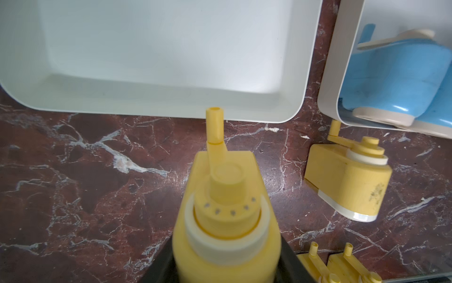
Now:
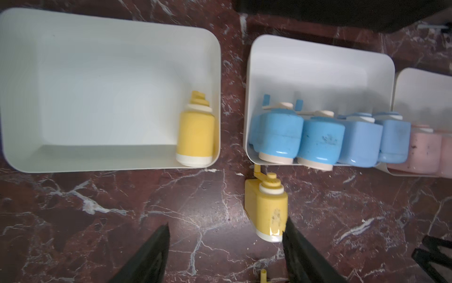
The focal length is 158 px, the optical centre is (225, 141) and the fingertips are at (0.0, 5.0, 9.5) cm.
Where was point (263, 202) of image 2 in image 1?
[359, 174]
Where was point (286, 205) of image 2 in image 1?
[388, 179]
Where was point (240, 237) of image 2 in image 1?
[292, 209]
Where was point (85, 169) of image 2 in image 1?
[114, 112]
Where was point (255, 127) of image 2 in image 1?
[353, 71]
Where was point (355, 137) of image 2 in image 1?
out of view
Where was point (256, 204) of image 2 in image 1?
[345, 175]
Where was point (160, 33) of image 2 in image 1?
out of view
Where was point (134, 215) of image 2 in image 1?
[176, 177]
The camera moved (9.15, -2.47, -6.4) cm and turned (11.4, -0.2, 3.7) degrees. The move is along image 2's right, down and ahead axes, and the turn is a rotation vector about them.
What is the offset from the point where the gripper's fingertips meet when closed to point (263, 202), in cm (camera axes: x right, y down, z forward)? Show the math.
Same point in image 1: (359, 174)
Lens distortion: small
Corrected for the turn = (359, 174) rotated by (-11.4, 0.2, -3.7) degrees = (371, 199)
Parallax in x = 371 - 263 = 108 px
Pixels from centre = 371 - 225 = 146 px
Depth = (focal length × move right - pixels from centre × move ahead) / parallax = (158 × 9.15 - 146 × (-6.4)) / 108 = (1445.7 - (-934.4)) / 108 = 2380.1 / 108 = 22.0 cm
Right of the camera ≈ 5.2 cm
Down from the camera ≈ 8.0 cm
Offset = (right, down, depth) - fingertips = (5.2, 8.0, 22.0) - (0.0, 5.0, 9.5) = (5.2, 3.0, 12.5) cm
Would the fingertips close on that exact spot? no
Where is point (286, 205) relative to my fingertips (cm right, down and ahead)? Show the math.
Same point in image 1: (388, 179)
Lens distortion: small
Corrected for the turn = (388, 179) rotated by (-11.4, 0.2, -3.7) degrees = (403, 203)
Parallax in x = 403 - 286 = 117 px
Pixels from centre = 403 - 225 = 178 px
Depth = (focal length × move right - pixels from centre × move ahead) / parallax = (158 × 9.15 - 178 × (-6.4)) / 117 = (1445.7 - (-1139.2)) / 117 = 2584.9 / 117 = 22.1 cm
Right of the camera ≈ 8.4 cm
Down from the camera ≈ 8.4 cm
Offset = (right, down, depth) - fingertips = (8.4, 8.4, 22.1) - (0.0, 5.0, 9.5) = (8.4, 3.4, 12.6) cm
Would the fingertips close on that exact spot? no
